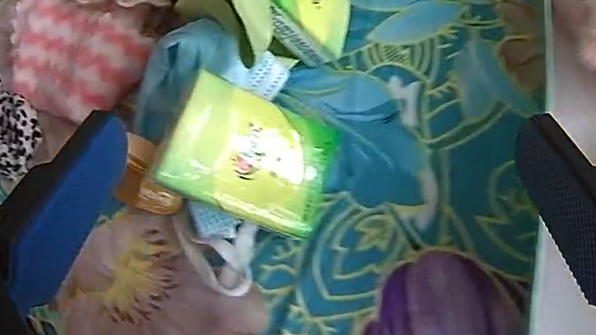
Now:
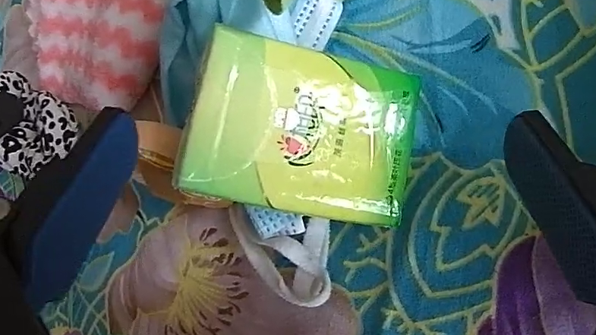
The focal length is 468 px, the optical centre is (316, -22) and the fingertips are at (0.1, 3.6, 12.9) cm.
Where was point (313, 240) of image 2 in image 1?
[241, 245]
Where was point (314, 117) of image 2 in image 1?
[261, 146]
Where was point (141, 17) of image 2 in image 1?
[121, 50]
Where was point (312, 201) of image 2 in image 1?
[251, 209]
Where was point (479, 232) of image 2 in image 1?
[369, 254]
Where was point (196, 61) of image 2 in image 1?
[175, 93]
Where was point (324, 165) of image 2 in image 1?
[263, 183]
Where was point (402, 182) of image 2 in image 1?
[314, 210]
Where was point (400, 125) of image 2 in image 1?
[320, 167]
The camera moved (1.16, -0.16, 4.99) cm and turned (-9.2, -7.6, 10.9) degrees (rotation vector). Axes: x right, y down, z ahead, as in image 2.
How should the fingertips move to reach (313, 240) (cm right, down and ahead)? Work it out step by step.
Match in image 1: (241, 245)
Lens distortion: too large to triangulate
Depth by eye ≈ 13.0 cm
Right of the camera ≈ -0.1 cm
Down from the camera ≈ 8.2 cm
Offset = (right, down, depth) − fingertips = (-0.1, 8.2, 13.0) − (0.1, 3.6, 12.9) = (-0.2, 4.6, 0.1) cm
Would the fingertips close on that exact spot? no
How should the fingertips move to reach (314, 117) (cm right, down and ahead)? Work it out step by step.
Match in image 1: (261, 146)
Lens distortion: too large to triangulate
Depth by eye ≈ 11.7 cm
Right of the camera = (x − centre x) × depth / focal length = (314 − 316) × 11.7 / 468 = 0.0 cm
Down from the camera = (y − centre y) × depth / focal length = (117 − (-22)) × 11.7 / 468 = 3.5 cm
Offset = (right, down, depth) − fingertips = (0.0, 3.5, 11.7) − (0.1, 3.6, 12.9) = (-0.1, -0.1, -1.2) cm
Would the fingertips close on that exact spot? yes
